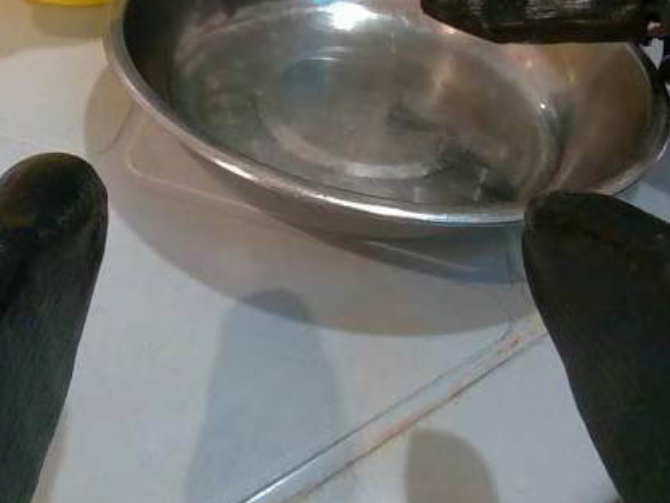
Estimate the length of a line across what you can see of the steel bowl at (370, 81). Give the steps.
Physical size ≈ 14.5 cm
Edges: (108, 49), (668, 119)
Apparent size = √((668 − 108)² + (119 − 49)²) = 564 px
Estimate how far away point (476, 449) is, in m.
0.127
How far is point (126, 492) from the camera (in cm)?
11.5
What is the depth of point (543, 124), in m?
0.204
